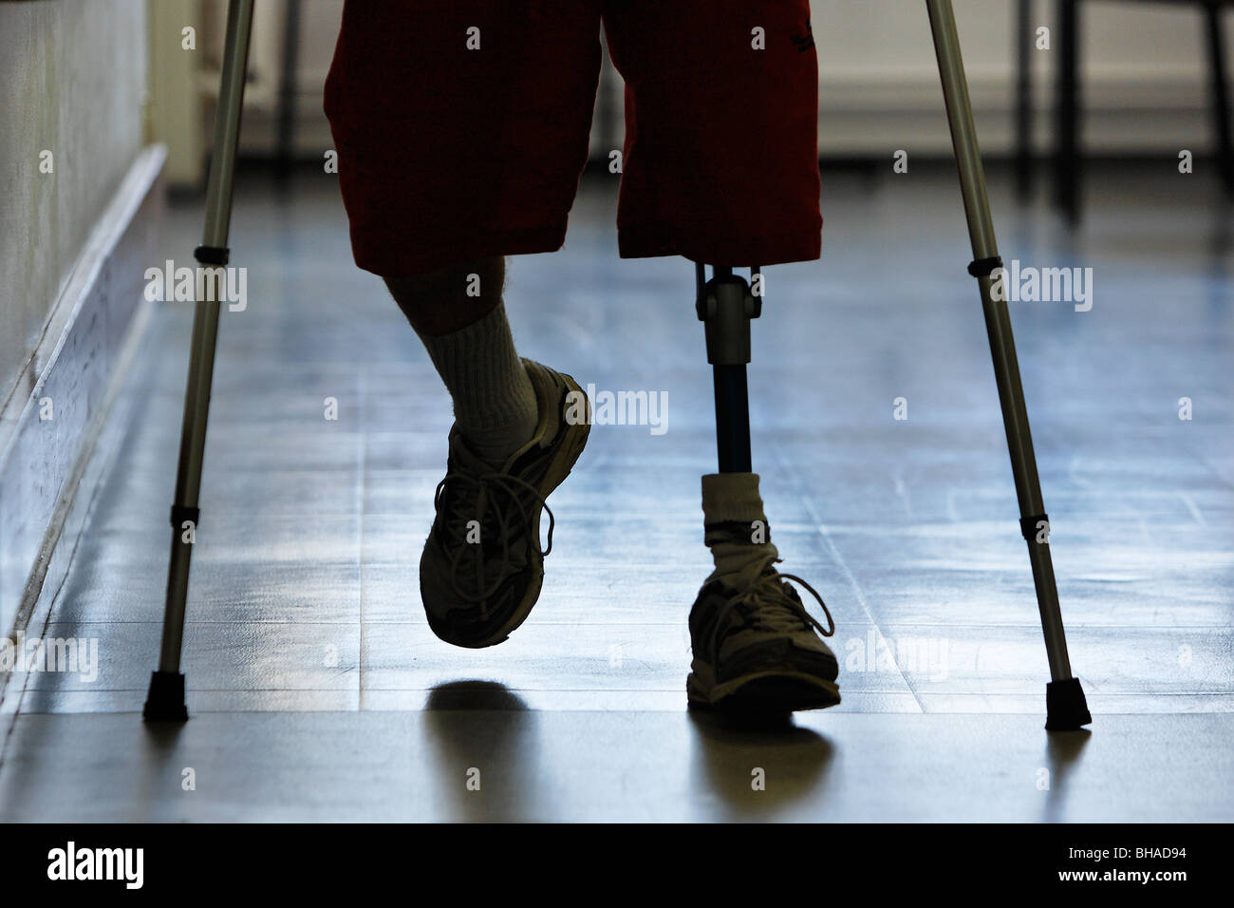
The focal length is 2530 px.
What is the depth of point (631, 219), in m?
2.002
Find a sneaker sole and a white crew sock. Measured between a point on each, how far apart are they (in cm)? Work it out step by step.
Sneaker sole: pixel (544, 491), depth ~ 212.5 cm
White crew sock: pixel (486, 386), depth ~ 206.3 cm
Gap in the image plane ~ 9.8 cm
Depth gap = 212.5 - 206.3 = 6.2 cm
Total distance = sqrt(gap in the image plane**2 + depth gap**2) = sqrt(9.8**2 + 6.2**2) = 11.6 cm
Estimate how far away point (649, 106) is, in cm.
195.9
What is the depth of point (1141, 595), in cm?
226.9
